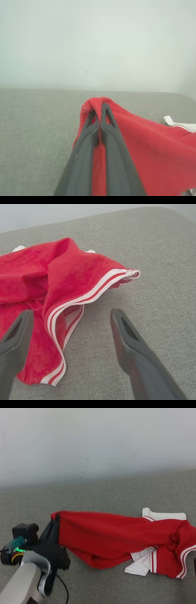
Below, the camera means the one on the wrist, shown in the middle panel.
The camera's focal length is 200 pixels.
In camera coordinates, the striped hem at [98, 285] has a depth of 18.2 cm.
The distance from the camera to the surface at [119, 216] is 43.2 cm.
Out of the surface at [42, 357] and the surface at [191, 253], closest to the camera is the surface at [42, 357].
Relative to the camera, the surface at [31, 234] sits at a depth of 38.3 cm.
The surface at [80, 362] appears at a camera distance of 19.0 cm.
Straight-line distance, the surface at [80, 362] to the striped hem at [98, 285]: 7.9 cm.
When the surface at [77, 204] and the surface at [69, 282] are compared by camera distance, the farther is the surface at [77, 204].
